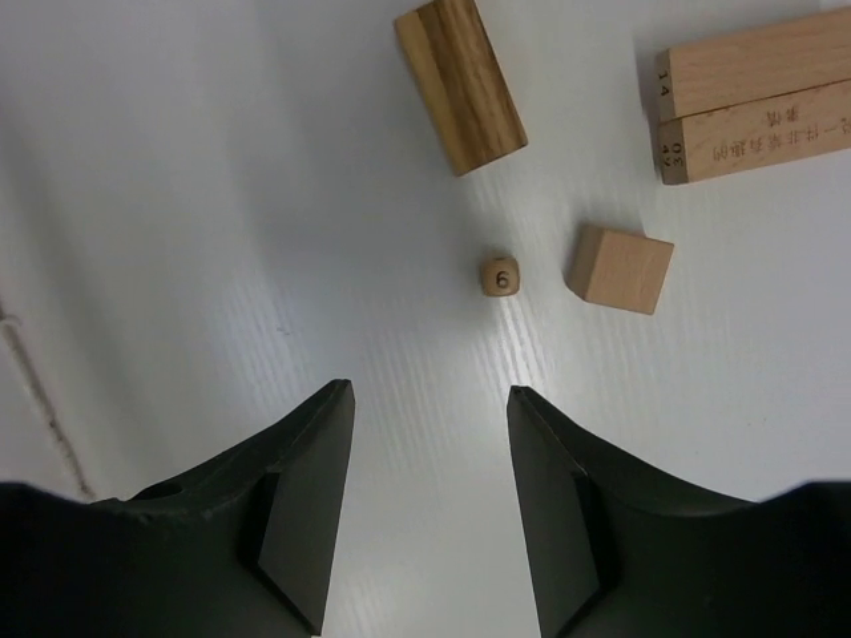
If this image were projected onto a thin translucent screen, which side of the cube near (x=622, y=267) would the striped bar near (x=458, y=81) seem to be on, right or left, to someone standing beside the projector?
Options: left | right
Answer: left
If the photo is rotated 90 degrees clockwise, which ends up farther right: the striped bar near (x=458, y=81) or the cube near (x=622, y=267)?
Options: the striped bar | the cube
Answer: the striped bar
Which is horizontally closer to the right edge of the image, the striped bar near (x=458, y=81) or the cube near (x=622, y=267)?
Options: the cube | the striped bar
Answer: the cube
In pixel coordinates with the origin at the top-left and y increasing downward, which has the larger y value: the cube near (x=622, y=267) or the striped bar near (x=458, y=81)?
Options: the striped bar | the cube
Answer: the cube
